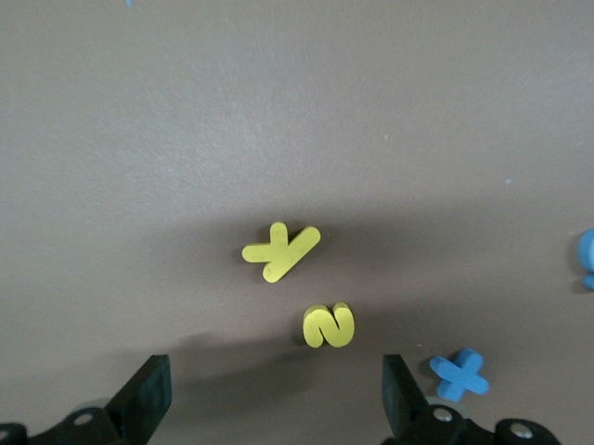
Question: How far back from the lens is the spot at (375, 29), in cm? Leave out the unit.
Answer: 16.6

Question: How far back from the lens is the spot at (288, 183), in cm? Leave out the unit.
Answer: 17.1

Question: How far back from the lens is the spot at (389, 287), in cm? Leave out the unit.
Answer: 17.9

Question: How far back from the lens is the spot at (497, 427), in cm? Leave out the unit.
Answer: 10.0

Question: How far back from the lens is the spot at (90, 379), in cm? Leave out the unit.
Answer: 17.5

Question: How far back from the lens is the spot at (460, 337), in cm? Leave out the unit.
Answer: 18.5

